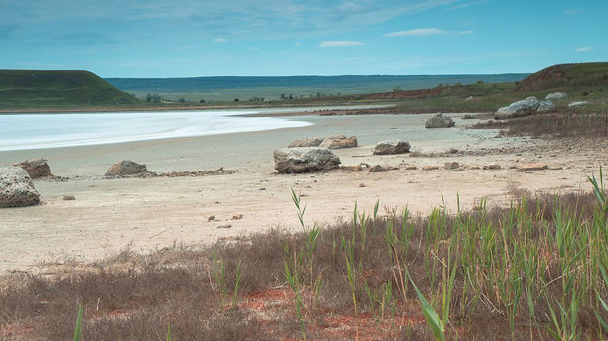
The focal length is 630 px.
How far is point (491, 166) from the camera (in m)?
11.742
